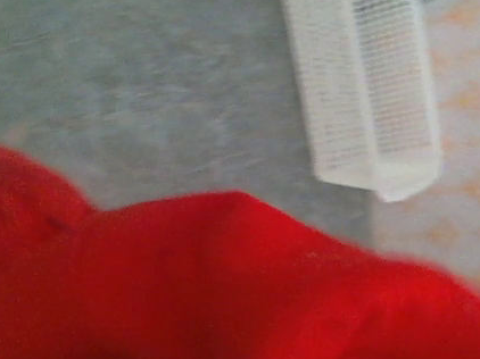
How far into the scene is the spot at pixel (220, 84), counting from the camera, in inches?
about 19.0 inches

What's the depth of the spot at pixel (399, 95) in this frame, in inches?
about 28.0 inches

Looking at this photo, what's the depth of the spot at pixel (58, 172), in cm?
about 33.6 centimeters

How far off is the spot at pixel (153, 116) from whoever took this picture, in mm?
about 411 millimeters

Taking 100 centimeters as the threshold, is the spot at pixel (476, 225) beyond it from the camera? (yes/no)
no

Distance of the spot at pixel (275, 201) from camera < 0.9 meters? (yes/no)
yes

